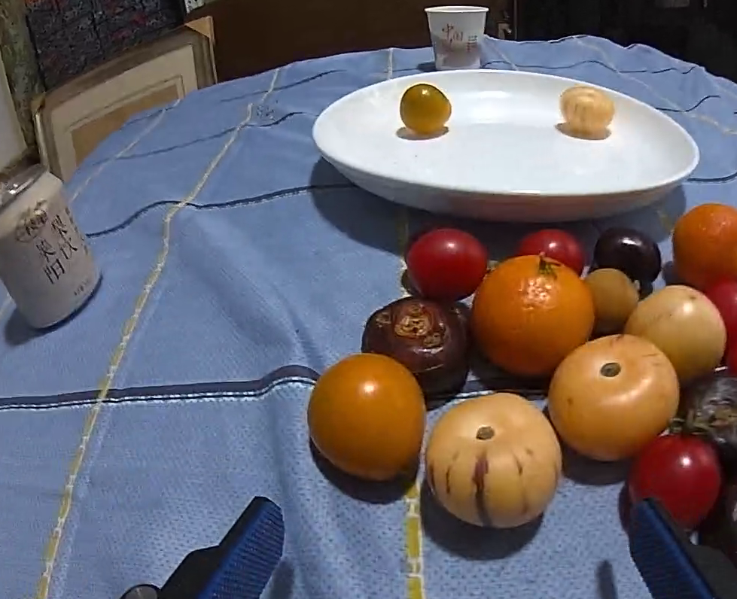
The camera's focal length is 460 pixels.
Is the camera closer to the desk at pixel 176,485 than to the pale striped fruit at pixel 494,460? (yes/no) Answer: No.
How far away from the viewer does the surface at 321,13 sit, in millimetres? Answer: 1162 millimeters.
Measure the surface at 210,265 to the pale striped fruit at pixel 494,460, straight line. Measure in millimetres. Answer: 196 millimeters.
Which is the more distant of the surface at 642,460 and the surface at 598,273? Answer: The surface at 598,273.
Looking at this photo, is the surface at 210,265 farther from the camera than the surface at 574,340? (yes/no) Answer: Yes.
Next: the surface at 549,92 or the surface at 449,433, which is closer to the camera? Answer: The surface at 449,433.
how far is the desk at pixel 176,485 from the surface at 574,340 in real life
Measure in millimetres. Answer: 156 millimeters.
